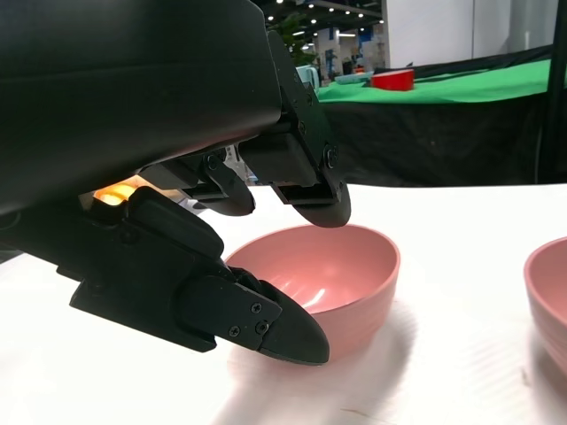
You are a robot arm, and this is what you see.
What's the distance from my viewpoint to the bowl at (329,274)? 0.263 m.
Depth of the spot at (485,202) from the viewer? 0.408 m.
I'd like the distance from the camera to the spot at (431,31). 1.838 m.
